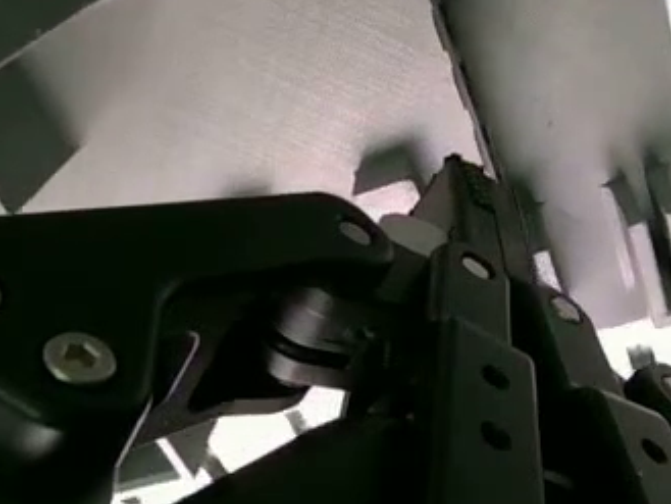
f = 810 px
Looking through the camera, the point at (531, 211) is about 9.0 in away.
Relative to the camera, the point at (343, 437) sits at a depth of 3.4 in.
Looking at the point at (121, 131) and the point at (353, 376), the camera sits closer to the point at (353, 376).
